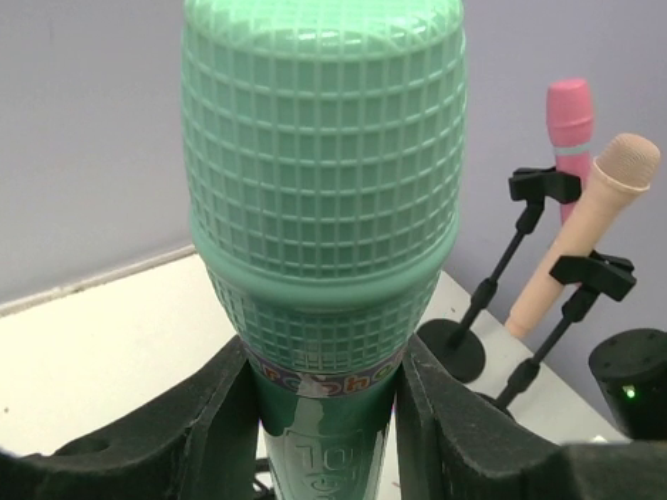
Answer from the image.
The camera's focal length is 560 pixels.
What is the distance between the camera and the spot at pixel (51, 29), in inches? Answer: 20.8 inches
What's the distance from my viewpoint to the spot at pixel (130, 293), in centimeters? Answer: 74.1 centimeters
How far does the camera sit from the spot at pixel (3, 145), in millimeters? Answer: 567 millimeters
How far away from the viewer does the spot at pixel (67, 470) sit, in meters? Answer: 0.045 meters
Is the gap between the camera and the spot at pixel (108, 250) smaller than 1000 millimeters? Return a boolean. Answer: True
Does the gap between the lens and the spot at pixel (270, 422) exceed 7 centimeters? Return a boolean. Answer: True
